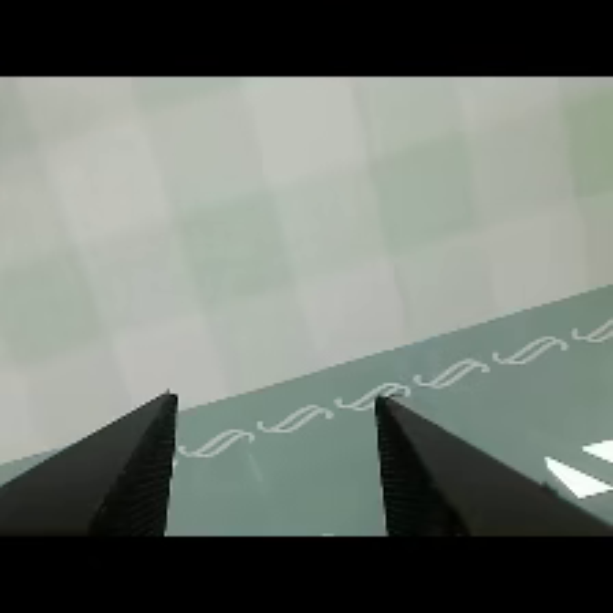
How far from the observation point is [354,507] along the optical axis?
11.32 inches

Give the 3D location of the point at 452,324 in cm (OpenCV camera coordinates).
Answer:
(6.9, 0.3, 26.9)

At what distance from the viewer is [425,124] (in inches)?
9.73

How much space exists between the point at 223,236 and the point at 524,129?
12.2 centimetres

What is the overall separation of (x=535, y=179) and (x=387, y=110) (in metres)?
0.07

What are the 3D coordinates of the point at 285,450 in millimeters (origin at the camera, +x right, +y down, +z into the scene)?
(0, 56, 278)

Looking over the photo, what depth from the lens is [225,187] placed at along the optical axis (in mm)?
247

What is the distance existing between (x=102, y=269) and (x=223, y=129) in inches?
2.75

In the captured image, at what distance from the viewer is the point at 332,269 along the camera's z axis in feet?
0.85

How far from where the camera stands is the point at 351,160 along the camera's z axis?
248 mm

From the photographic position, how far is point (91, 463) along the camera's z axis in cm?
8.7

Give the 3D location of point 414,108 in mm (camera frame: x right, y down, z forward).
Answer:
(48, -78, 245)

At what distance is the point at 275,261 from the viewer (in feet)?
0.84

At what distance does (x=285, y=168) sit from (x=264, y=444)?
0.11 meters

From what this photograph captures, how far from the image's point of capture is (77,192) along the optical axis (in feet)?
0.80

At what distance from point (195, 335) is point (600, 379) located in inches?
6.81

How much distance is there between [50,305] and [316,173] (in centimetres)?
11.4

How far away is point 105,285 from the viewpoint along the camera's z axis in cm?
25.4
